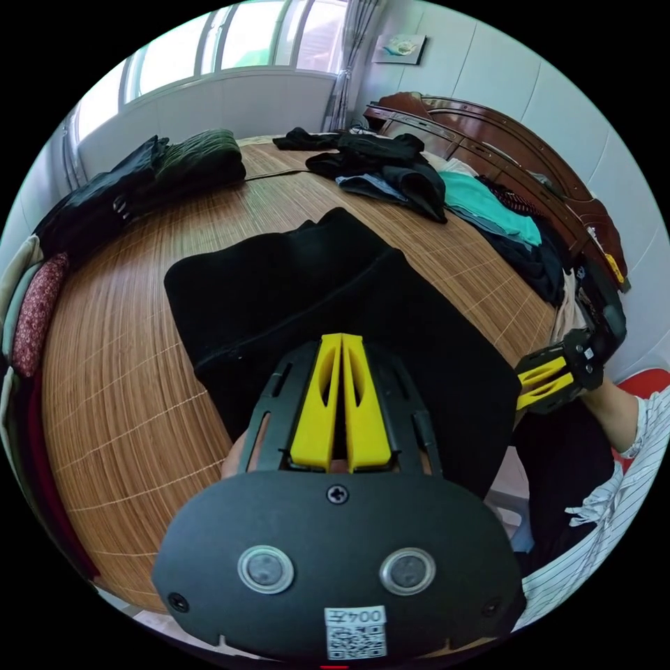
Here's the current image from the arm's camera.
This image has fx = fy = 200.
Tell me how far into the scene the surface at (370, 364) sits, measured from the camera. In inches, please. 3.9 in.
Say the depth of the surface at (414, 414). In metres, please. About 0.075 m from the camera.
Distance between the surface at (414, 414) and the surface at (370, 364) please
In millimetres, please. approx 34 mm
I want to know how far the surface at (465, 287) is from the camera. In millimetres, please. It's 314 mm away.
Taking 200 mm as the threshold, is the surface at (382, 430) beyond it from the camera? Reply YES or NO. NO
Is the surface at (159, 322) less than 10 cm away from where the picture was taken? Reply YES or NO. NO
